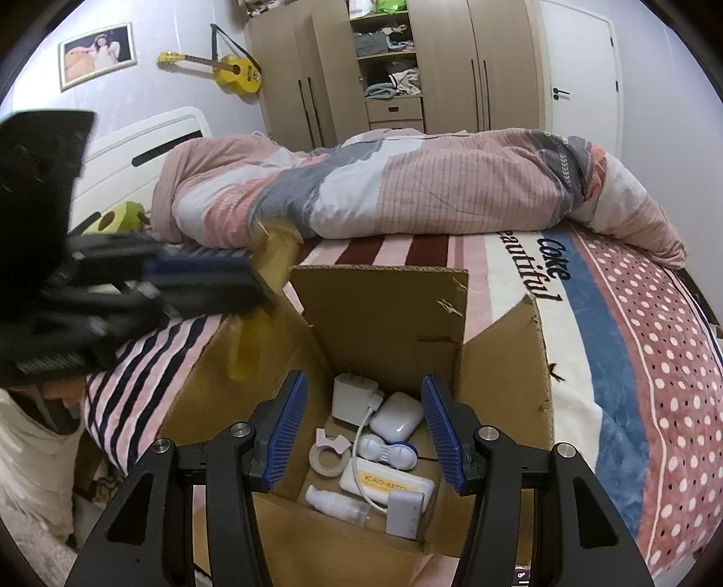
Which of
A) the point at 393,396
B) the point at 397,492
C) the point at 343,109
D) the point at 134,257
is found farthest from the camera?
the point at 343,109

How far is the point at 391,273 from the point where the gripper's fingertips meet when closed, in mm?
73

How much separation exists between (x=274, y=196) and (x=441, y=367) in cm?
54.9

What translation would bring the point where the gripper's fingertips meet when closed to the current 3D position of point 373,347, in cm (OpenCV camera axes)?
(1.0, -0.3, 10.7)

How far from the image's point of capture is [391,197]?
0.527 metres

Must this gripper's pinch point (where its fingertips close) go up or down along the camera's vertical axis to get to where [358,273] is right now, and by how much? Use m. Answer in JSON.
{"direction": "up", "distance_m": 0.059}

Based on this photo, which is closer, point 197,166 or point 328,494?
point 328,494

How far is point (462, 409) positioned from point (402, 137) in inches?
38.92

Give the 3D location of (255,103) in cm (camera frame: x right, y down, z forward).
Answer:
(-85.9, -168.0, 171.0)

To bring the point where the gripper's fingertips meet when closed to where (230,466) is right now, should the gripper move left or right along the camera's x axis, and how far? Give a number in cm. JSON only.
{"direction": "left", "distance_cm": 3.7}

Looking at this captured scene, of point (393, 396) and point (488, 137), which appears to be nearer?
point (393, 396)

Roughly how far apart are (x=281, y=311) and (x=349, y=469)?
0.514ft

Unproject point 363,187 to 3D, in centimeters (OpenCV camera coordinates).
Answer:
(0.5, -24.9, 53.9)

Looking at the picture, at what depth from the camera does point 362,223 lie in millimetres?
552

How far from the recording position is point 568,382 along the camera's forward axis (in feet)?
0.831

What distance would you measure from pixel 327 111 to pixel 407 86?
0.630 metres

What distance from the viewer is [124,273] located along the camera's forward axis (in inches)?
4.42

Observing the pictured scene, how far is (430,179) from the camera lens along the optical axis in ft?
1.670

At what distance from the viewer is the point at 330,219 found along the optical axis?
1.819 ft

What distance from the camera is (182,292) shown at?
97 mm

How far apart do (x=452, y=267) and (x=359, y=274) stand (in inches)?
12.90

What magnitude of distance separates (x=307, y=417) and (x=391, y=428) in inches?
3.20

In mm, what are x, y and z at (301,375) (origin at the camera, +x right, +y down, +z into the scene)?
(-25, 28, 113)

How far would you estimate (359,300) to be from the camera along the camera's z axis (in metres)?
0.197

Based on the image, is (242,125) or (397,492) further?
(242,125)

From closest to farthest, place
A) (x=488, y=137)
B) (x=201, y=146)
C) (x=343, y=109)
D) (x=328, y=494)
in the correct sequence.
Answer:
1. (x=328, y=494)
2. (x=488, y=137)
3. (x=201, y=146)
4. (x=343, y=109)

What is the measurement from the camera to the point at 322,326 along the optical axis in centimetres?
23.7
